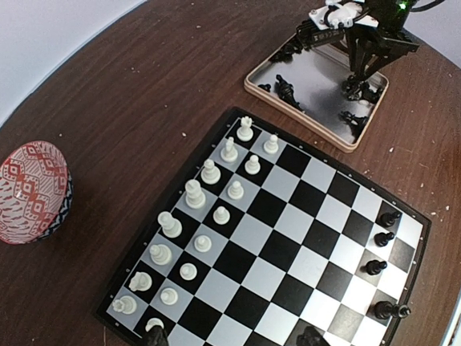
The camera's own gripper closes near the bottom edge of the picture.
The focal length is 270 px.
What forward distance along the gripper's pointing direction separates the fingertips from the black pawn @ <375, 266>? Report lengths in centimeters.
13 cm from the fingertips.

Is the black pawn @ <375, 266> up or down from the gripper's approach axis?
Shift down.

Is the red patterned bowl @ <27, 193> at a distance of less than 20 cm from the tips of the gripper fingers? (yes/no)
no

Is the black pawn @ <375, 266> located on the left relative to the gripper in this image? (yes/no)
no

